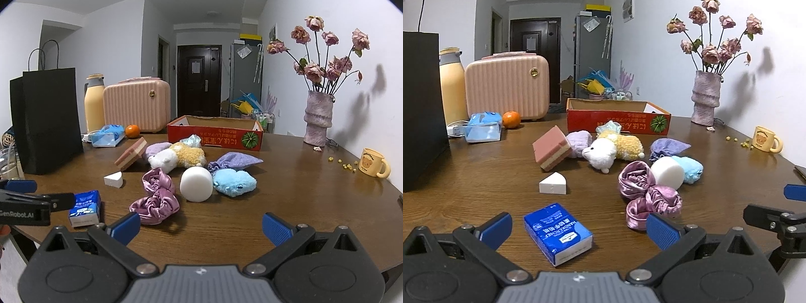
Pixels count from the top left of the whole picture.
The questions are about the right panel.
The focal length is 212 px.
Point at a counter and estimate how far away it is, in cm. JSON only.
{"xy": [440, 177], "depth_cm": 37.3}
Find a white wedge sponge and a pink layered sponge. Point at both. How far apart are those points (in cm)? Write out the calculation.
White wedge sponge: pixel (553, 183), depth ≈ 33.5 cm
Pink layered sponge: pixel (551, 149), depth ≈ 39.0 cm
Difference in the image plane ≈ 5.9 cm
Depth difference = 39.0 - 33.5 = 5.5 cm
Total distance = √(difference in the image plane² + depth difference²) = √(5.9² + 5.5²) = 8.1 cm
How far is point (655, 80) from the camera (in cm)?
170.1
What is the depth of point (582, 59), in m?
2.97
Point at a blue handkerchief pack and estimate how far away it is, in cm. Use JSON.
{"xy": [557, 232], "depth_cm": 22.8}
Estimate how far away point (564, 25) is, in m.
4.14
